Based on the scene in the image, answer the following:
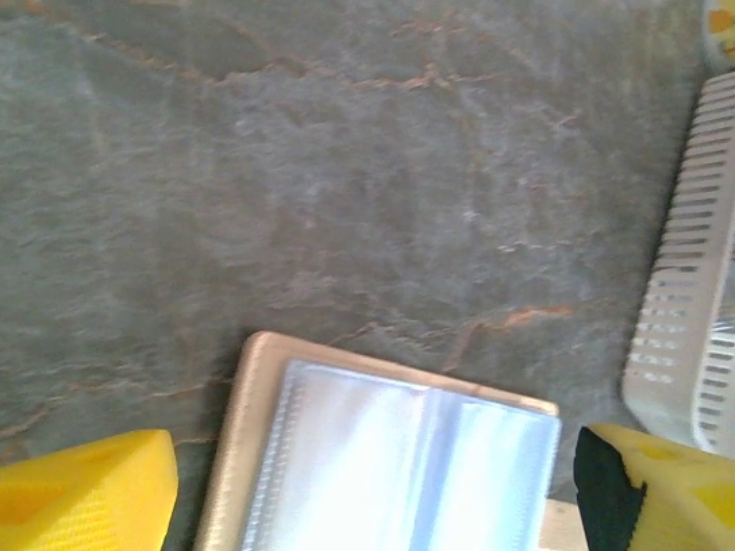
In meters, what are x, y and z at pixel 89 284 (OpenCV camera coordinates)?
(-0.060, 0.002, 0.114)

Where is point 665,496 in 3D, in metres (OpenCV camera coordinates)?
(0.037, 0.027, 0.067)

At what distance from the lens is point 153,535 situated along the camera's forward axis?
0.088m

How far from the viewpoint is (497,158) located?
0.697 ft

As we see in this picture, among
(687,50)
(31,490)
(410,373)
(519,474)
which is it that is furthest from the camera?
(687,50)

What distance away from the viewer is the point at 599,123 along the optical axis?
0.270 m

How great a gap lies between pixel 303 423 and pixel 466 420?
7.4 cm

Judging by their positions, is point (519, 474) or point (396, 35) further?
point (519, 474)

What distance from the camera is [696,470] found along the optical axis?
7.3 cm

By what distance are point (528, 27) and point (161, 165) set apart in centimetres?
17.5

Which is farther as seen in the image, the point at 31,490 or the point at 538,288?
the point at 538,288

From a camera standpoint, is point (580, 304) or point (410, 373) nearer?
point (410, 373)

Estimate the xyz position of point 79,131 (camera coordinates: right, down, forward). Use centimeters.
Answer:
(-6.2, -3.1, 11.1)

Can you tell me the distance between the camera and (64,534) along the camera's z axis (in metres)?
0.065

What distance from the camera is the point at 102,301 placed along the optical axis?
0.116 meters

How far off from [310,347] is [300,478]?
34 millimetres

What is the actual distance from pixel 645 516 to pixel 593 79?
247 millimetres

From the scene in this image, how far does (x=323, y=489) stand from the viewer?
14.6 cm

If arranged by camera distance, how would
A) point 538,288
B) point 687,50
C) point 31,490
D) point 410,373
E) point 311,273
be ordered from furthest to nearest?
point 687,50 → point 538,288 → point 410,373 → point 311,273 → point 31,490

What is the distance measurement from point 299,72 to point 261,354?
0.079m

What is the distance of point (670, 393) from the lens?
0.271 m

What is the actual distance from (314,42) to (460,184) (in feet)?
0.247

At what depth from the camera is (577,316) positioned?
0.853ft
